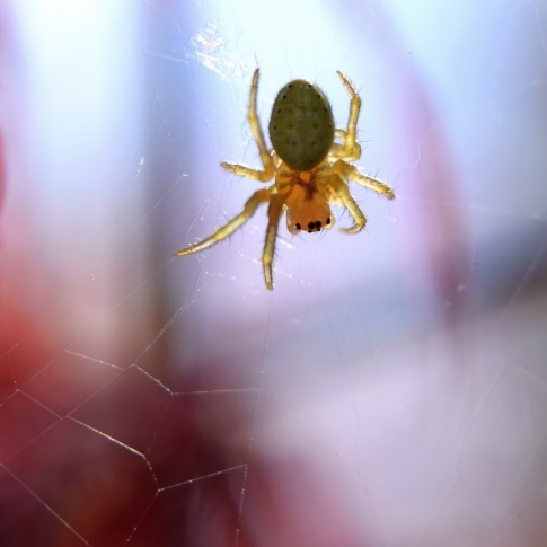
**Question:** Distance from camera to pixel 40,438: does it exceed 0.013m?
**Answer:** yes

